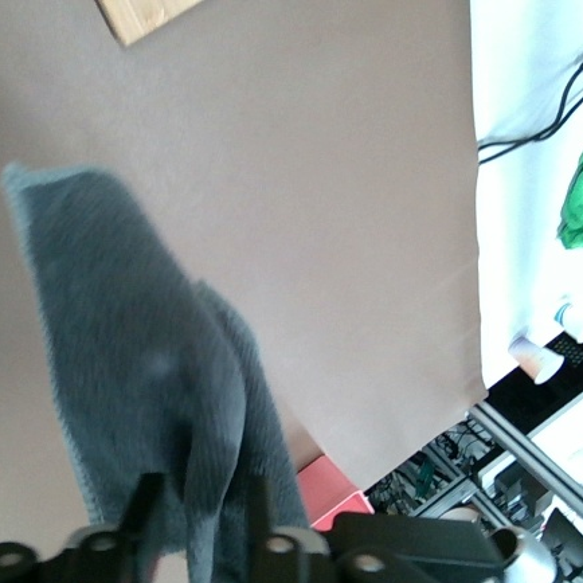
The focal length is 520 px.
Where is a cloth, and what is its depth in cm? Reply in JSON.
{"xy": [141, 364], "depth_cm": 17.0}
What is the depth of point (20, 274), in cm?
47.7
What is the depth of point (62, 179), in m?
0.177
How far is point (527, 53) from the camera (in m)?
0.622
